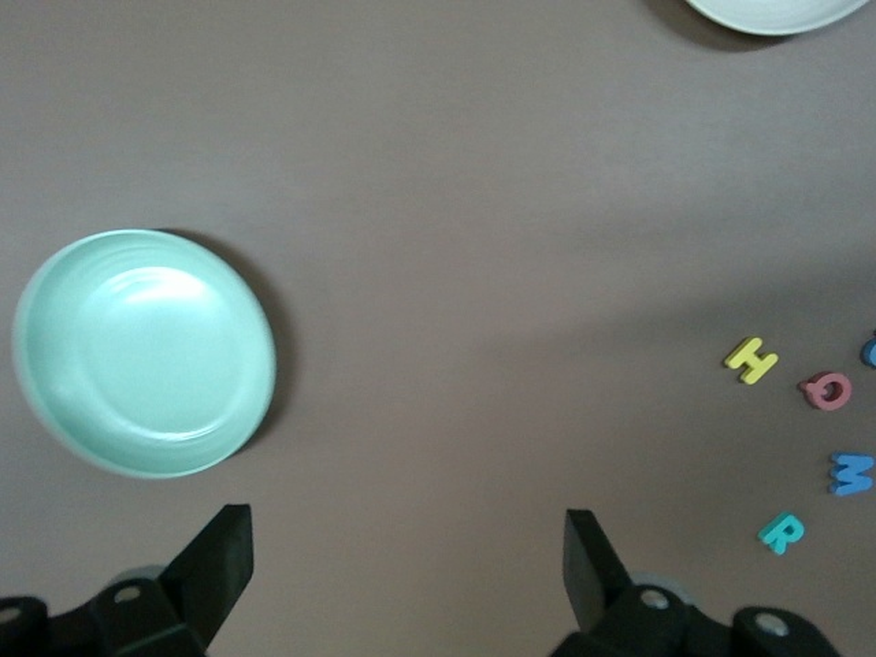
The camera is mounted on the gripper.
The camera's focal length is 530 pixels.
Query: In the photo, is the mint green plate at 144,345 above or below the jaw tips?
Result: Above
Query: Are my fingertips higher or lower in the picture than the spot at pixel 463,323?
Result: Lower
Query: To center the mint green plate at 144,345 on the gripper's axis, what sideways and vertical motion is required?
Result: Left by 23.5 cm / up by 2.9 cm
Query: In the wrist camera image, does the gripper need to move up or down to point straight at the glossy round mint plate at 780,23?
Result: Up
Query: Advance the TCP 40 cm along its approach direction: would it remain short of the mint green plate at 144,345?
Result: No
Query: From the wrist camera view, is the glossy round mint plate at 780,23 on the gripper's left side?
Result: No
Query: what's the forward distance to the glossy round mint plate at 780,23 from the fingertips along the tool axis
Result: 24.4 cm
